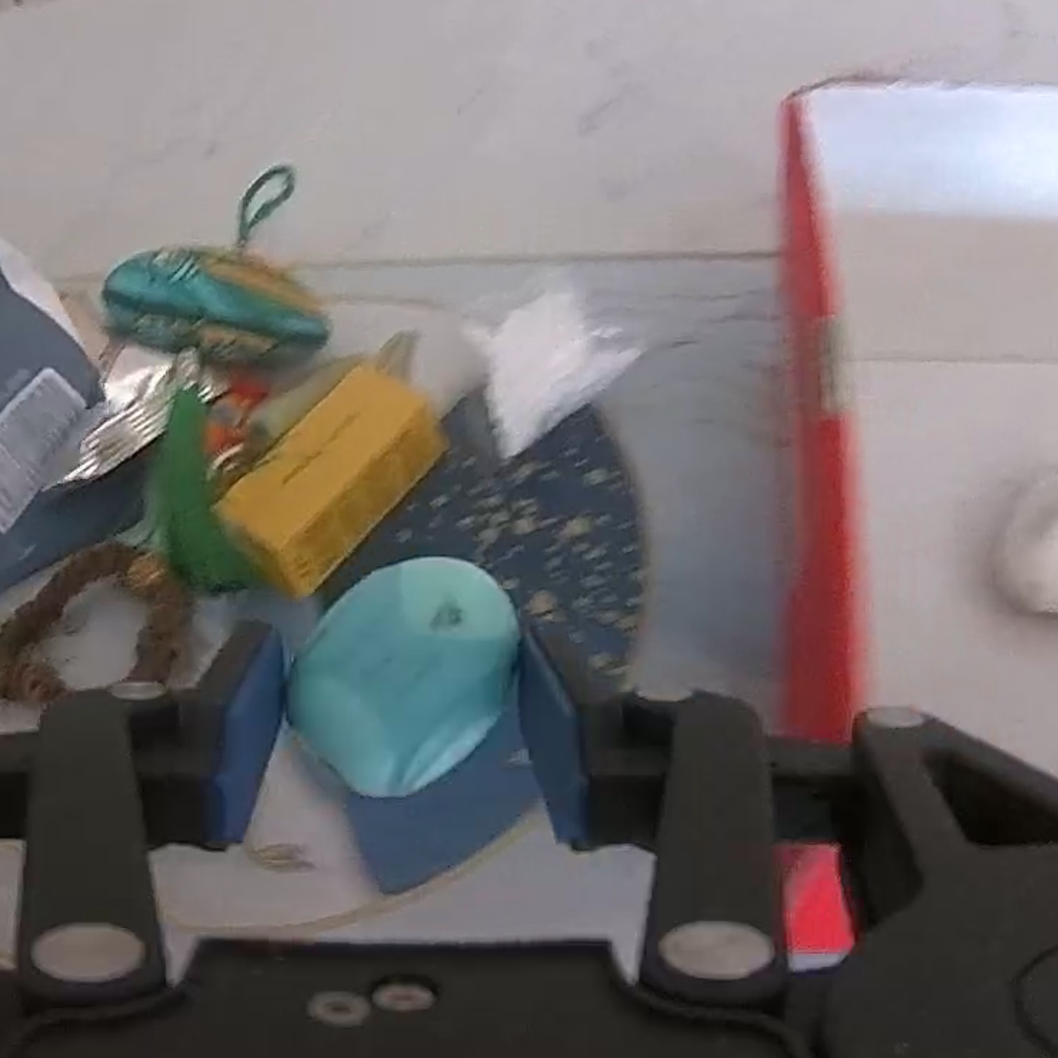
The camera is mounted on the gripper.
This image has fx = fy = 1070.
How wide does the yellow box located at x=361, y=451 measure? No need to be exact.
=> About 4 cm.
